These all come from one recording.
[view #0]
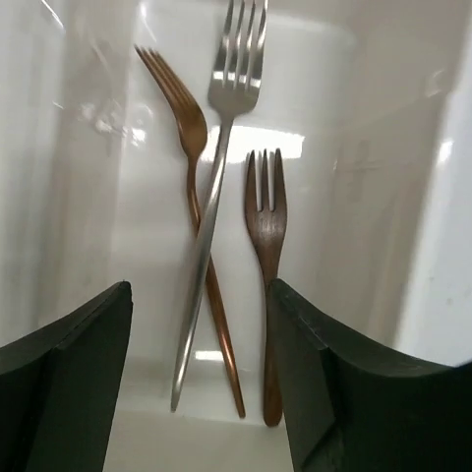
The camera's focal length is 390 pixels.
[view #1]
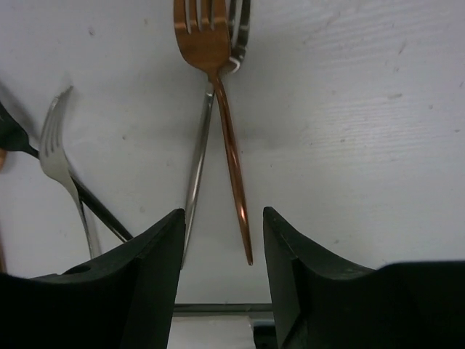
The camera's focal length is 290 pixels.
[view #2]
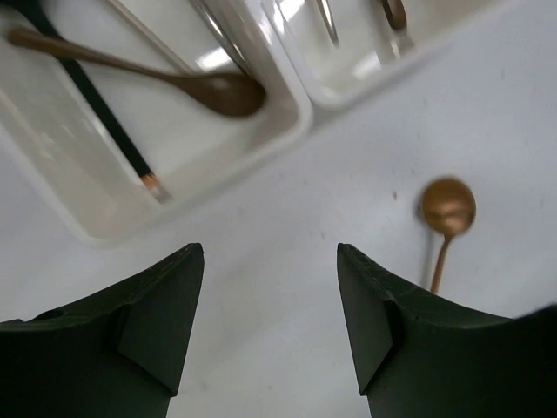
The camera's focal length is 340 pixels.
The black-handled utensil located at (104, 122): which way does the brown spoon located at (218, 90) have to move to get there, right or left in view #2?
Left.
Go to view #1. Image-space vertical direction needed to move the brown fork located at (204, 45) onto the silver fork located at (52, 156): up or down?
Down.
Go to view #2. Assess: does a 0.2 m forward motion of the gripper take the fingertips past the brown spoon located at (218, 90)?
Yes.
